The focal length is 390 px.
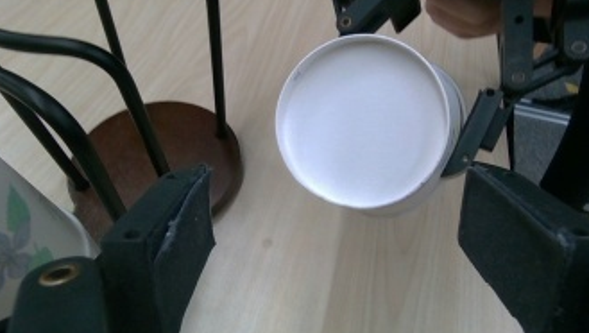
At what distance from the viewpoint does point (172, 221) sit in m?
0.07

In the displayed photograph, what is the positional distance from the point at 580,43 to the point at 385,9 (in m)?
0.08

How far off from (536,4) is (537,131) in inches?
50.42

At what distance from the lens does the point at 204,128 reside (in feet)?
0.88

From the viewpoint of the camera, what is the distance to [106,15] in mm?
215

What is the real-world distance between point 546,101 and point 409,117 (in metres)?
1.48

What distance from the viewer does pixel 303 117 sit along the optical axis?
0.12m

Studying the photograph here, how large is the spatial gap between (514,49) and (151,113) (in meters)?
0.23

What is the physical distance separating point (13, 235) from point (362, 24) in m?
0.15

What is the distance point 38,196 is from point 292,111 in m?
0.10

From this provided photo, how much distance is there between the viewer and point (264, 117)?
29.5cm

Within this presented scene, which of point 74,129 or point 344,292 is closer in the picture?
point 74,129

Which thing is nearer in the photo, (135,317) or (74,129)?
(135,317)

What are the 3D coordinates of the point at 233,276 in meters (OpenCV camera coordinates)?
(-0.034, 0.061, 0.218)

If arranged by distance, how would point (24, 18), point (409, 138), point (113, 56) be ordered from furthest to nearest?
point (24, 18), point (113, 56), point (409, 138)

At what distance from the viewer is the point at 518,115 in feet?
4.20

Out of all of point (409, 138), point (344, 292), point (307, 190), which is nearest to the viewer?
point (409, 138)

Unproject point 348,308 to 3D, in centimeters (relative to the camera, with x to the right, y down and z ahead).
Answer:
(2.9, 7.7, 21.1)

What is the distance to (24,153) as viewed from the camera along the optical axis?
261mm

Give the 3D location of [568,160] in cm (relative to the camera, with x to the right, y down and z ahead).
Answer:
(31.0, -0.7, 43.2)

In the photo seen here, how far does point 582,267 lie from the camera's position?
0.208ft

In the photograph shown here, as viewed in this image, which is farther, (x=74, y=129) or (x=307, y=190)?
(x=307, y=190)

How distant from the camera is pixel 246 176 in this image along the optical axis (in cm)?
26.1
